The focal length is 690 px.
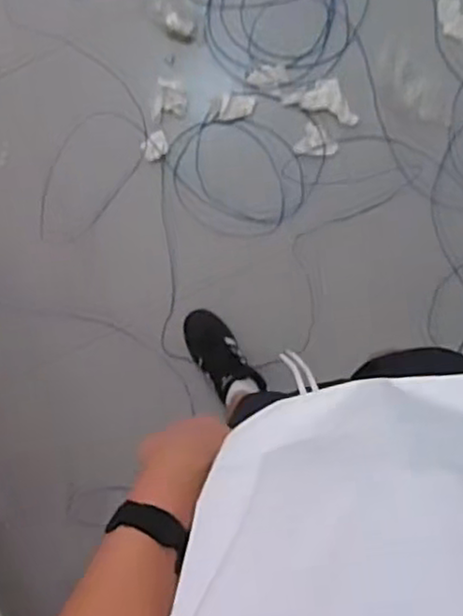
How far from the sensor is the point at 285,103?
5.084 ft

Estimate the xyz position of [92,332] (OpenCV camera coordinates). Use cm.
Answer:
(-31.1, 5.6, 154.3)

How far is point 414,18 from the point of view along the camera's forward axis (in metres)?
1.560

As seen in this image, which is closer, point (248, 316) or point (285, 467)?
point (285, 467)

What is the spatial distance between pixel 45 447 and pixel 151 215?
0.564 metres

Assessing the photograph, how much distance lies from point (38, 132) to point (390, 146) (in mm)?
769

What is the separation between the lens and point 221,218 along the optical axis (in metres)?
1.535

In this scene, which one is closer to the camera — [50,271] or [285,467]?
[285,467]

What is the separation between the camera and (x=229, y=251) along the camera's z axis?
1533mm

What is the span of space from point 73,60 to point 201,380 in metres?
0.733

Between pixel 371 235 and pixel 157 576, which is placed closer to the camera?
pixel 157 576

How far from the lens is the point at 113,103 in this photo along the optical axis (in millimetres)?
1512

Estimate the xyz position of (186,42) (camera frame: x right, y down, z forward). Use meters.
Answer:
(-0.098, -0.583, 1.545)

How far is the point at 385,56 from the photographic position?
1.549m

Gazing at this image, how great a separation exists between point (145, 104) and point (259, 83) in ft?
0.840

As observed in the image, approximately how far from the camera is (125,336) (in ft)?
5.040

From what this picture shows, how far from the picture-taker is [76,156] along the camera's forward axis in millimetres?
1516

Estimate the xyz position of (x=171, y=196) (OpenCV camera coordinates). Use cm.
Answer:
(-13.2, -24.4, 153.5)

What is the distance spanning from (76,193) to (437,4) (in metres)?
0.911

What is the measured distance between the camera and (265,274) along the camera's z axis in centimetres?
152.7

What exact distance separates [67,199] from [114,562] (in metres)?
1.157
